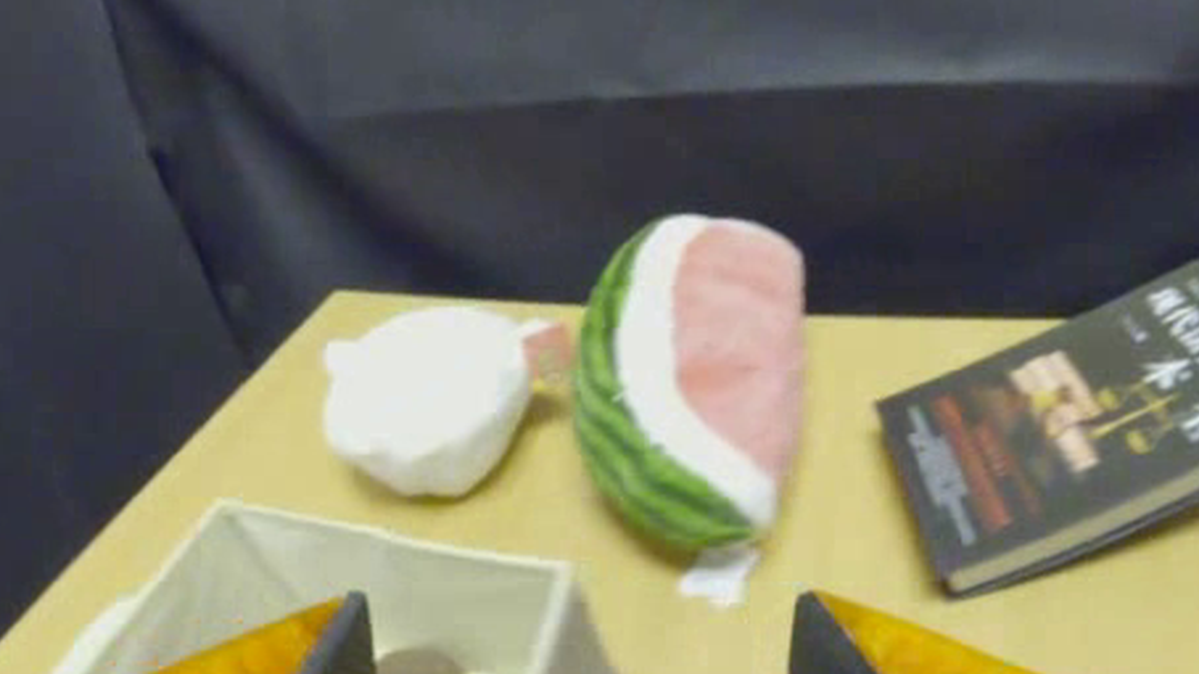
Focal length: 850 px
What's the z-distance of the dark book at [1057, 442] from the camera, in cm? 44.2
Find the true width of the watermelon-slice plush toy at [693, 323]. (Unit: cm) 13.7
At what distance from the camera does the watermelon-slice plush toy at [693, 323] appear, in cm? 50.7
